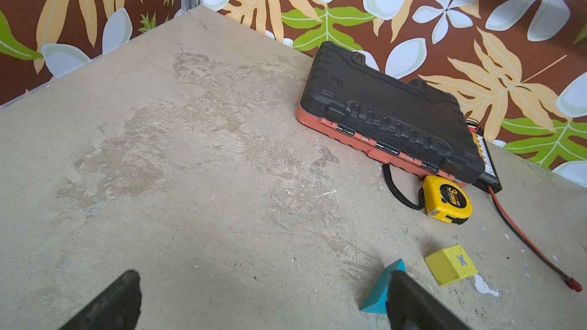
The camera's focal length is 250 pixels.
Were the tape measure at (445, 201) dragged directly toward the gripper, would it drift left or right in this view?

left

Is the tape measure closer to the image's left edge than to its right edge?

no

